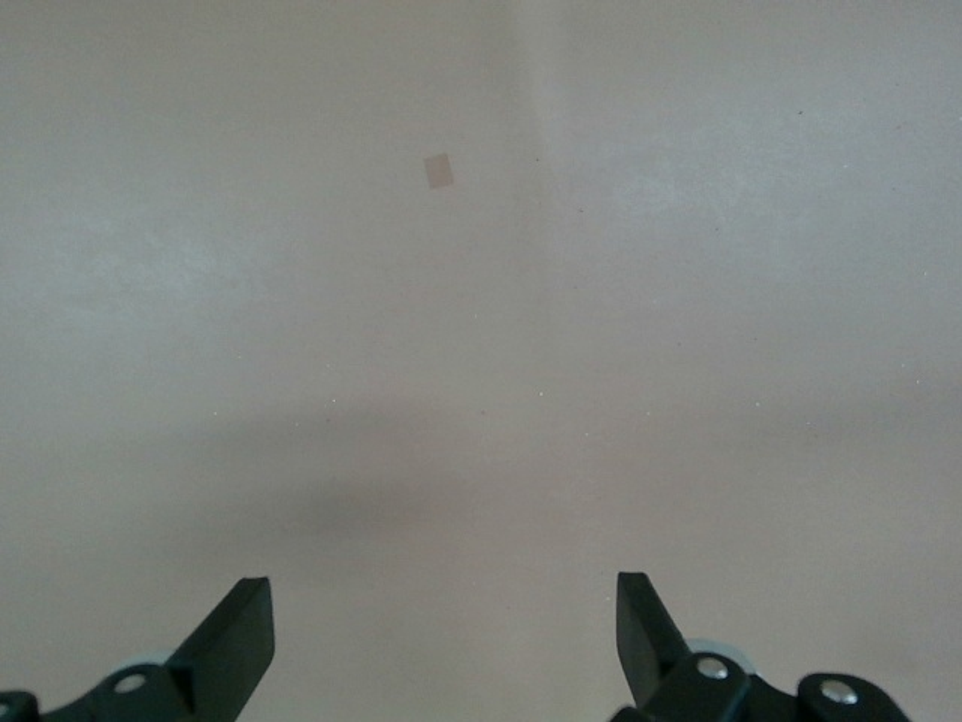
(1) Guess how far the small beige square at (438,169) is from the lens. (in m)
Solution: 0.563 m
